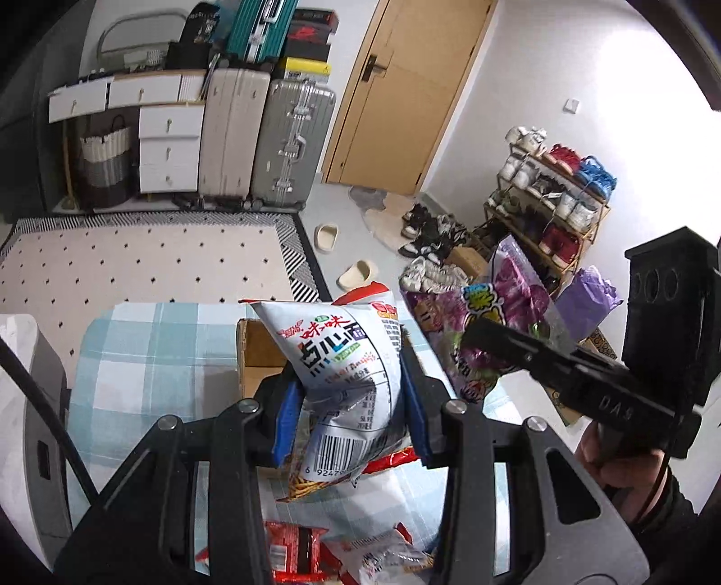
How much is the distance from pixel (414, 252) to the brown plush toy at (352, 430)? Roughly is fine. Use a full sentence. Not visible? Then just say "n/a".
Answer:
n/a
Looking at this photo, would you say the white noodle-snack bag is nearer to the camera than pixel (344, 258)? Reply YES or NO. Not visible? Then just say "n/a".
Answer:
YES
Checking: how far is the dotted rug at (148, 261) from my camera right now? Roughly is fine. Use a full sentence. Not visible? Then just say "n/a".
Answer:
The depth of the dotted rug at (148, 261) is 4 feet.
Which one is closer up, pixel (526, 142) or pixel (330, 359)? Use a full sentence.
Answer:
Between pixel (526, 142) and pixel (330, 359), the one that comes first in depth is pixel (330, 359).
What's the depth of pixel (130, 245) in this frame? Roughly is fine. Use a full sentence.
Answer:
The camera sees pixel (130, 245) at a depth of 4 feet.
